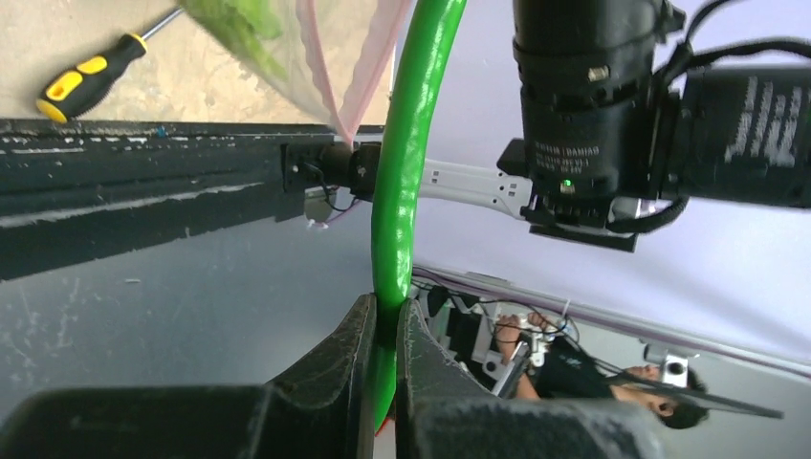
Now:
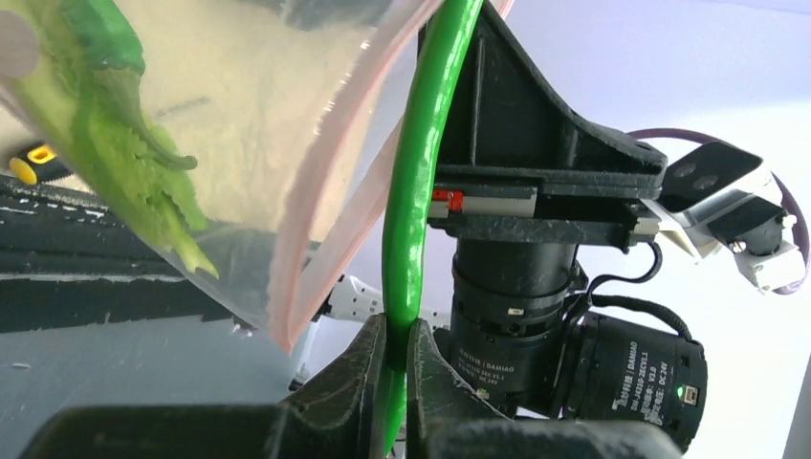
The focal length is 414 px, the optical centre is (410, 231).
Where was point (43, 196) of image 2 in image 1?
[87, 132]
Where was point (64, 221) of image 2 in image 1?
[113, 152]
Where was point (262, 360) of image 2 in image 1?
[346, 247]
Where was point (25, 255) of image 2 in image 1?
[94, 190]
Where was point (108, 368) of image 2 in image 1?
[205, 273]
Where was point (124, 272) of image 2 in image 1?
[187, 189]
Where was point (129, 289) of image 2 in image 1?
[197, 204]
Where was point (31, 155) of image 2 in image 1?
[49, 93]
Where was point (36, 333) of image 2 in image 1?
[132, 253]
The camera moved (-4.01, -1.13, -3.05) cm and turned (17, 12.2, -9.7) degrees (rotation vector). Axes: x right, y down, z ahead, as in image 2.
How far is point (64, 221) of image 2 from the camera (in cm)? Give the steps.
Same point in image 1: (113, 152)
Lens distortion: small
Without the rotation = (113, 152) rotated by (-17, -12.2, 9.7) degrees = (-21, 207)
Shift in x = -21 - 64 = -85 px
Pixels from centre = -21 - 410 = -431 px
Depth = (focal length * move right - pixels from centre * move ahead) / shift = (414 * (-4.01) - (-431) * (-3.05)) / (-85) = (-1660.14 - 1314.55) / (-85) = -2974.69 / (-85) = 35.0 cm
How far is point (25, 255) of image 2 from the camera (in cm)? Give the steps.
Same point in image 1: (94, 190)
Lens distortion: small
Without the rotation = (94, 190) rotated by (-17, -12.2, 9.7) degrees = (-69, 245)
Shift in x = -69 - 25 = -94 px
Pixels from centre = -69 - 410 = -479 px
Depth = (focal length * move right - pixels from centre * move ahead) / shift = (414 * (-4.01) - (-479) * (-3.05)) / (-94) = (-1660.14 - 1460.95) / (-94) = -3121.09 / (-94) = 33.2 cm
